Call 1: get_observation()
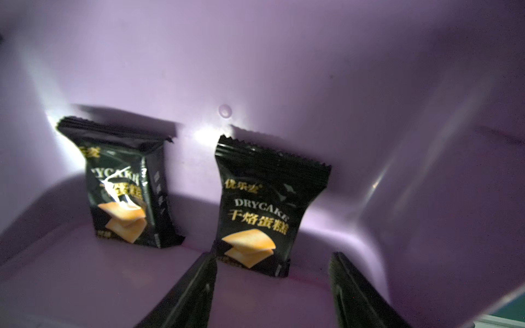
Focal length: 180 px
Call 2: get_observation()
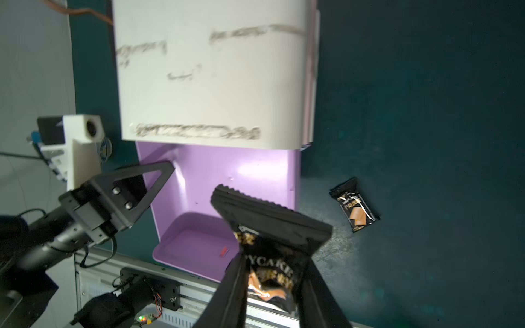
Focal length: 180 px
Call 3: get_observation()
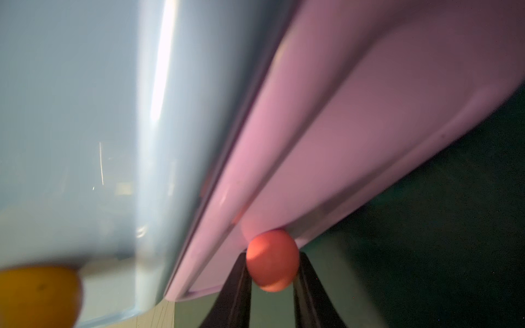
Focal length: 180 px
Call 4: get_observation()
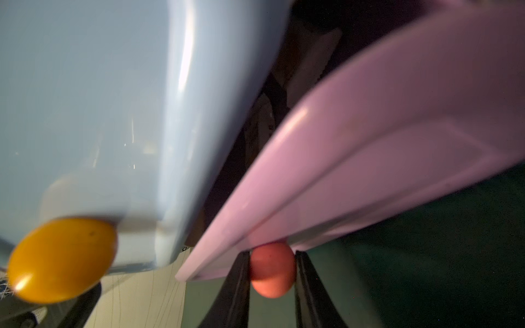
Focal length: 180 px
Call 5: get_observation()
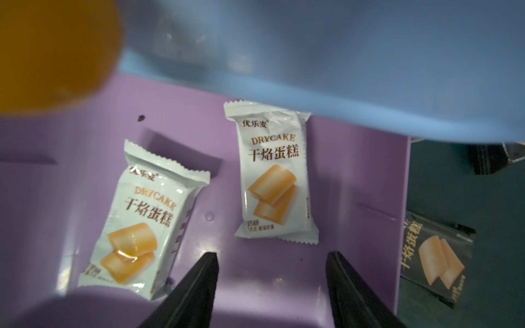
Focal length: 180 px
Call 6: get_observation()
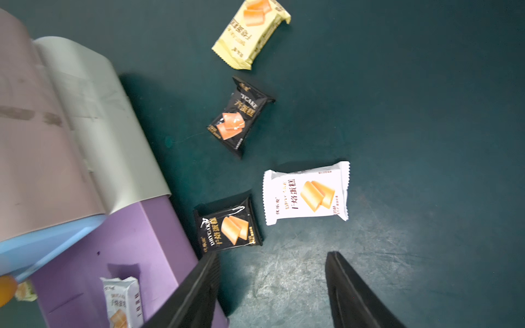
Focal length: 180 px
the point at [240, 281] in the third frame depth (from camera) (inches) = 2.9
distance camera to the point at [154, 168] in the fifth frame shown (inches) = 4.5
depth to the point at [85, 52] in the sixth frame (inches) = 8.1
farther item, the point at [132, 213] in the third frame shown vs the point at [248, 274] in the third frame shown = point at [248, 274] in the third frame shown
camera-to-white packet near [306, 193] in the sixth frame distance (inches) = 7.5
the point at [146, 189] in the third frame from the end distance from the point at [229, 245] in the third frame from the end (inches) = 1.6
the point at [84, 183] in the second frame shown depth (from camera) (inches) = 8.5
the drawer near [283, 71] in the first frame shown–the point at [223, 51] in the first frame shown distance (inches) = 1.2
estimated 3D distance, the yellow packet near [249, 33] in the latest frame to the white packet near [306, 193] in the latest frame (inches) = 6.7
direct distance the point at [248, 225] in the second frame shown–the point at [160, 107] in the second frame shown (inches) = 6.2
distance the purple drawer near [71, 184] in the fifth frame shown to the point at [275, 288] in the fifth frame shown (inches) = 6.1
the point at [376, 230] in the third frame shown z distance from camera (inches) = 3.4
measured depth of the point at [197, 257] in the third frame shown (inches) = 3.3
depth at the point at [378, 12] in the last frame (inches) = 7.3
